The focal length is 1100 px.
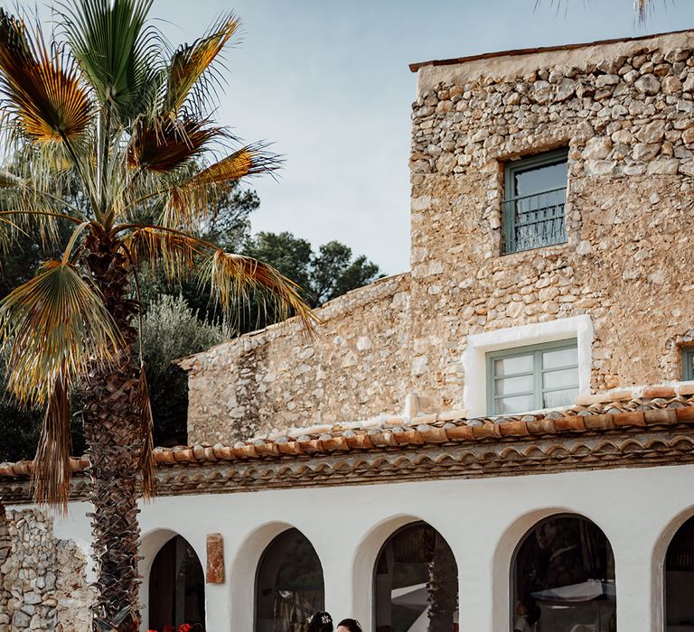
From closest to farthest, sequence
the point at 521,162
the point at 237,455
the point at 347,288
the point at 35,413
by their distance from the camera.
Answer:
the point at 237,455 → the point at 521,162 → the point at 35,413 → the point at 347,288

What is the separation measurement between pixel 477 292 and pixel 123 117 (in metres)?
5.46

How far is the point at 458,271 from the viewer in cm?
1408

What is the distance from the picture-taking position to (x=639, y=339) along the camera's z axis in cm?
1253

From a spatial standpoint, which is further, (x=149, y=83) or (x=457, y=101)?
(x=457, y=101)

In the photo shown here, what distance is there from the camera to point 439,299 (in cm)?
1420

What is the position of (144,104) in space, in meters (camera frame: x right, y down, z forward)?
(-1.87, -1.96, 10.19)

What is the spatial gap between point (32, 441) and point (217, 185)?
12526 mm

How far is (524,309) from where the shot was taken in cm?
1338

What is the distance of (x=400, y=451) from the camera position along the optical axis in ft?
35.1

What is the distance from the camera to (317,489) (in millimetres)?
11695

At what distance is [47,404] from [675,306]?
22.5 ft

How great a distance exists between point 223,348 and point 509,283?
562 centimetres

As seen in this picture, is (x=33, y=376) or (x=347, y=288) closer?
(x=33, y=376)

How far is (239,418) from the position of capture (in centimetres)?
1708

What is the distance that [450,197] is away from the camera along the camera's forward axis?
14.3 metres

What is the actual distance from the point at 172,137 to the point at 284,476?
3.80m

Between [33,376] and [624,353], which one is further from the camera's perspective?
[624,353]

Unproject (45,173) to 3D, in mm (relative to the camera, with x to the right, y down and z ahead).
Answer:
(-2867, -1354, 10500)

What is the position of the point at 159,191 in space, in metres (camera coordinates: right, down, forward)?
(-1.77, -1.17, 10.41)

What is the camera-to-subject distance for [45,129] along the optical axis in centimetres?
1002

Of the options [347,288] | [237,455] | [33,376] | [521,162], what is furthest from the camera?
[347,288]

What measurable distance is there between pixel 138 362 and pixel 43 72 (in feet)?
11.5
